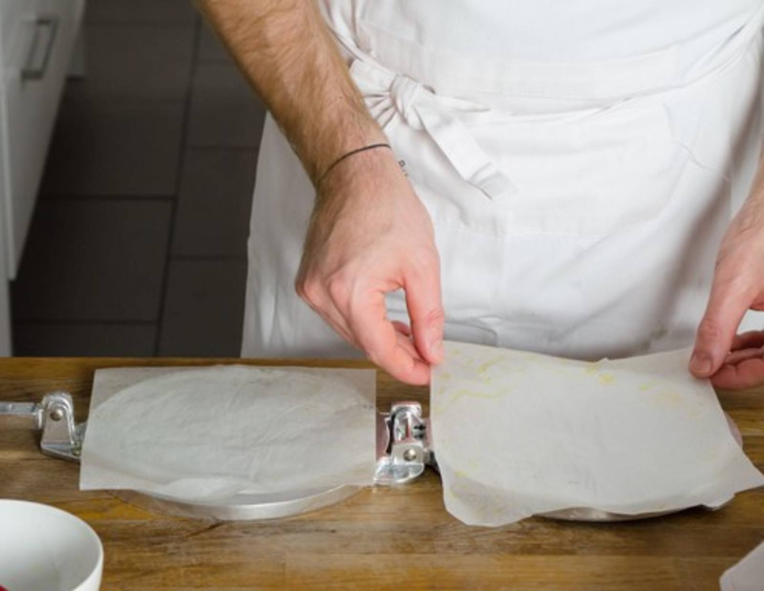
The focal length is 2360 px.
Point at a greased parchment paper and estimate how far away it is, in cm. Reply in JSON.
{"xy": [228, 430], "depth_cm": 163.7}
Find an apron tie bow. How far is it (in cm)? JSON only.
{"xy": [431, 122], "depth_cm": 181.8}
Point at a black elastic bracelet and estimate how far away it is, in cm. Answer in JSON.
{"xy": [349, 155], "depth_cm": 170.1}
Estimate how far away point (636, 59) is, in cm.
180.1
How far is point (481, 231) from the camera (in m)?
1.848
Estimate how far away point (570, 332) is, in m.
1.916
